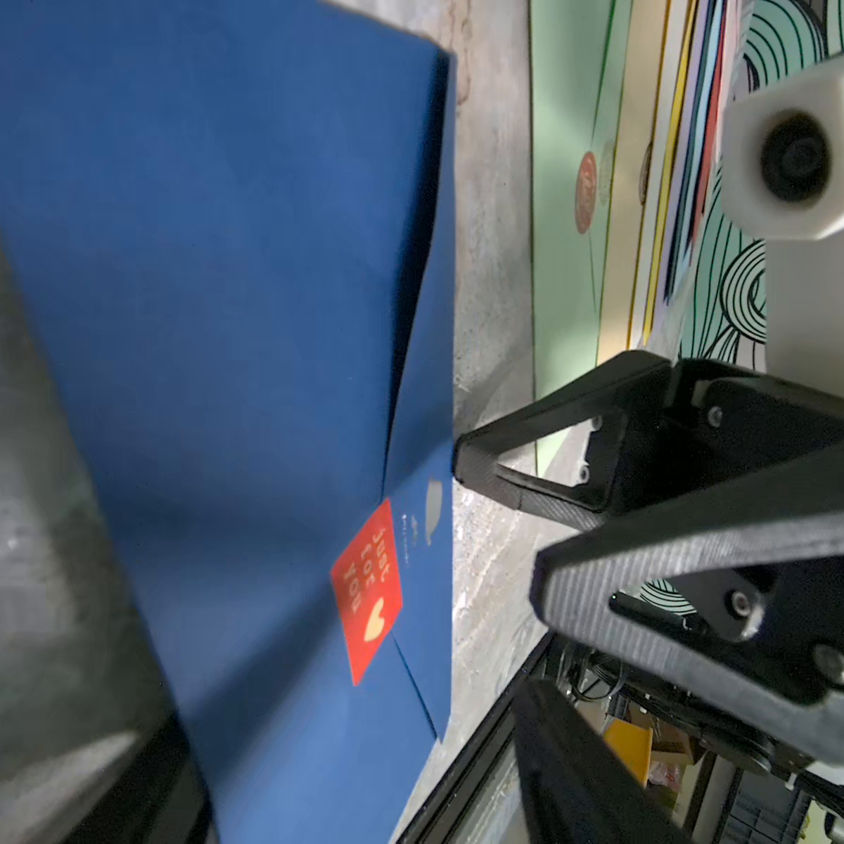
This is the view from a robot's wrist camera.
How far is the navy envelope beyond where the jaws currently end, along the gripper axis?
0.014 meters.
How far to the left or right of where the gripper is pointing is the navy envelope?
Left by 0.023 meters.
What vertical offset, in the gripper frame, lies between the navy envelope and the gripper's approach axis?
Up by 0.091 meters.
